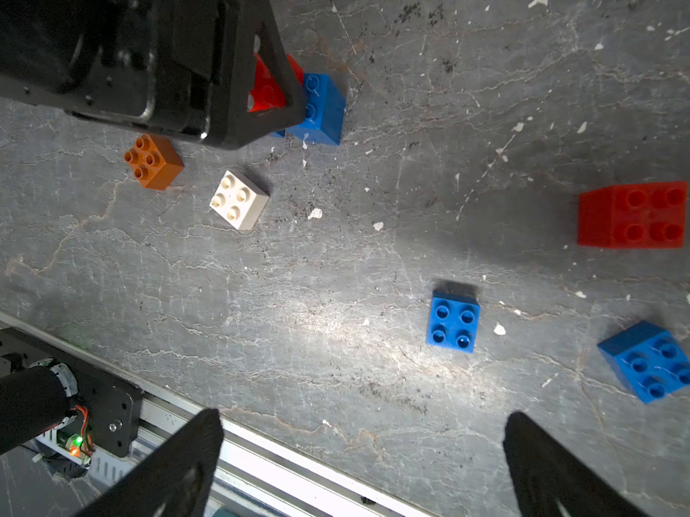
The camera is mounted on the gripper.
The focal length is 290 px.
Query: Sliding the orange-brown brick at (153, 160) toward the square blue brick at (455, 311)? Push it left or right, as the camera sees it?
[A] left
[B] right
Result: B
Query: Coming at the orange-brown brick at (153, 160) from the side opposite the gripper: is that from the right or left in the image?
[A] left
[B] right
Result: A
Query: If you tore the picture into two strips with a vertical tear separating the square blue brick at (455, 311) from the small blue brick at (650, 363), which strip would the small blue brick at (650, 363) be on, the left or right strip?
[A] right
[B] left
Result: A
Query: Sweeping your gaze up the frame from its lower edge, which would you notice first, the square blue brick at (455, 311) or the orange-brown brick at (153, 160)?
[A] the orange-brown brick
[B] the square blue brick
Result: B
Query: Sliding a ruler held flat across the picture from its top edge downward, which of the square blue brick at (455, 311) or the orange-brown brick at (153, 160) does the ruler reach first?
[A] the square blue brick
[B] the orange-brown brick
Result: B
